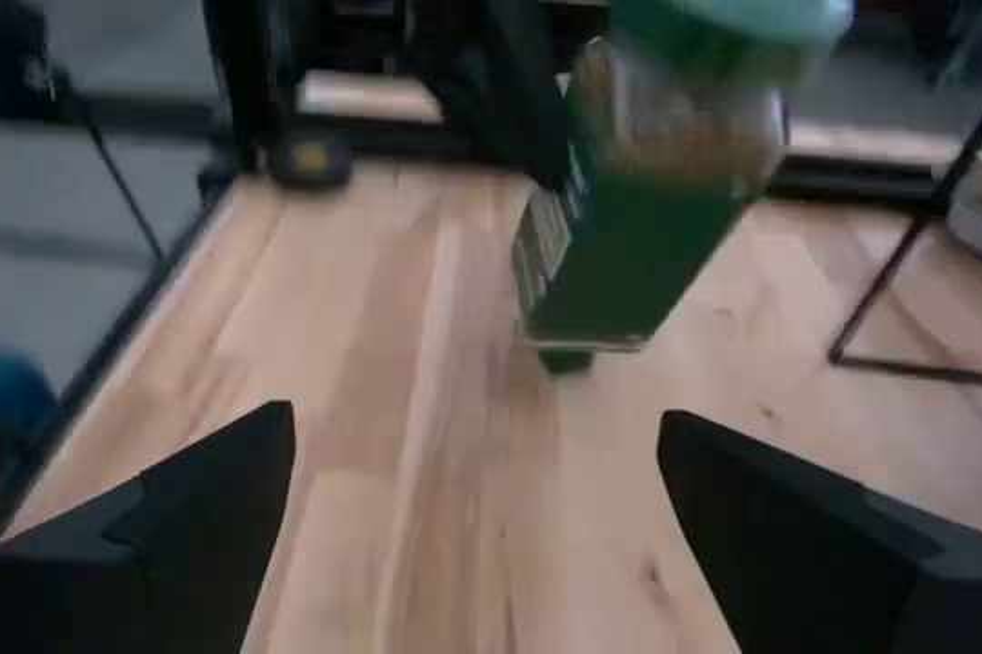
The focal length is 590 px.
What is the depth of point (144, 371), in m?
0.360
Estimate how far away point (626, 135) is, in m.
0.126
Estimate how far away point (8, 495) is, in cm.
29.4
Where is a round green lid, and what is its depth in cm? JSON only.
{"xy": [735, 42], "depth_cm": 11.5}
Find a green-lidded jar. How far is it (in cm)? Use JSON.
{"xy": [682, 80], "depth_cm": 12.2}
